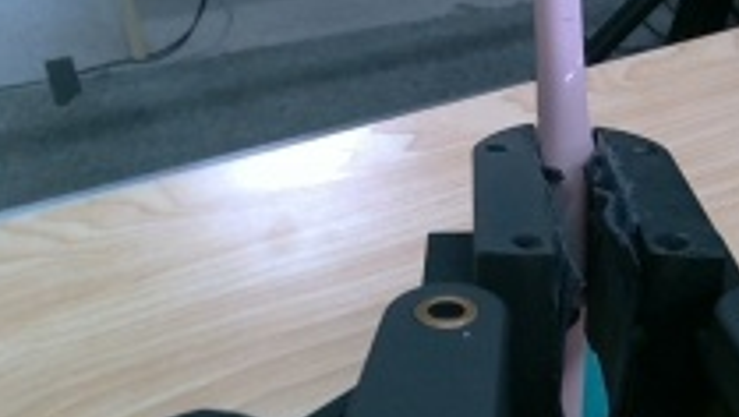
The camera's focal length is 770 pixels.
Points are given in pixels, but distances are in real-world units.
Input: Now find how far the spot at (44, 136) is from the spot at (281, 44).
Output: ~0.48 meters
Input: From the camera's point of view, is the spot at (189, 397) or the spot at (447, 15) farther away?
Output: the spot at (447, 15)
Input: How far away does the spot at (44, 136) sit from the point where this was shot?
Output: ~1.40 meters
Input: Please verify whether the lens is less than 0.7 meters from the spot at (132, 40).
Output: no
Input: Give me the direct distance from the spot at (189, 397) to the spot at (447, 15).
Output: ~1.51 meters
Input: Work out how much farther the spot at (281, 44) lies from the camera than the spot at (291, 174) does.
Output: ~1.22 meters
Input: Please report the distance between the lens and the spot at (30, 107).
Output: ~1.46 meters
